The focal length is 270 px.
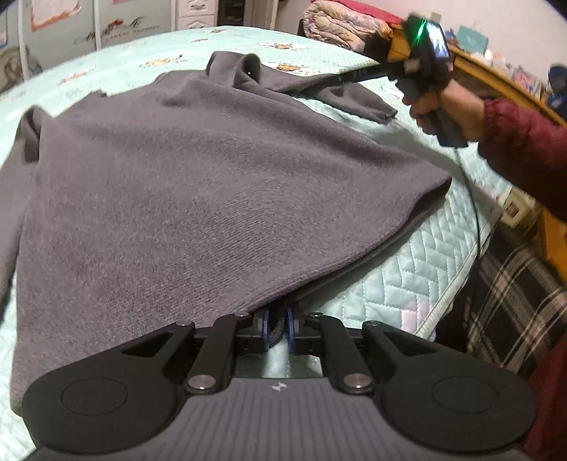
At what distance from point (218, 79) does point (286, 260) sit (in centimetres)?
33.4

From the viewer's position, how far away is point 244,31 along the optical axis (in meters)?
1.057

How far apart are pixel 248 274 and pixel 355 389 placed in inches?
3.91

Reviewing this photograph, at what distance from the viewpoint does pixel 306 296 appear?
0.504 feet

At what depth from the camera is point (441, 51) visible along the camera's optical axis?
21.2 centimetres

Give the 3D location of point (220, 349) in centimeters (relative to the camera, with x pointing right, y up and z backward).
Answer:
(-1.8, -3.5, -7.8)

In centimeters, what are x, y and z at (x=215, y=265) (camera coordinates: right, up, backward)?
(-3.6, -1.4, -14.9)

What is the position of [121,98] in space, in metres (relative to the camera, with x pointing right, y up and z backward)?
(-0.259, 0.234, -0.330)

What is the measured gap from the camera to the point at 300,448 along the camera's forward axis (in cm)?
3.9

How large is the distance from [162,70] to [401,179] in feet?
1.994

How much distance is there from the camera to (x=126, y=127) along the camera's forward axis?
24.3 centimetres

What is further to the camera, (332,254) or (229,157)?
(229,157)

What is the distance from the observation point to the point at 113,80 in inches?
18.12

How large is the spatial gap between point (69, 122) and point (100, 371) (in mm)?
389

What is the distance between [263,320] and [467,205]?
0.286 m

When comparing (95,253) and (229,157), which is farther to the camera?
(229,157)

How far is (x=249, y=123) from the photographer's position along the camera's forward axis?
27.8cm

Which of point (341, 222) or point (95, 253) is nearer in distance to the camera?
point (95, 253)

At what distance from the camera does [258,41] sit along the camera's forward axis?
33.06 inches

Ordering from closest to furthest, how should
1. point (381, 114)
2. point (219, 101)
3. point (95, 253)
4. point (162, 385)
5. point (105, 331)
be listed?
point (162, 385) < point (105, 331) < point (95, 253) < point (219, 101) < point (381, 114)

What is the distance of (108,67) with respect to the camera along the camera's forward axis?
0.558 m

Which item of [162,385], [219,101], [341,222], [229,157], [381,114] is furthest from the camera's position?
[381,114]

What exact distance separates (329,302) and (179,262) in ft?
0.308
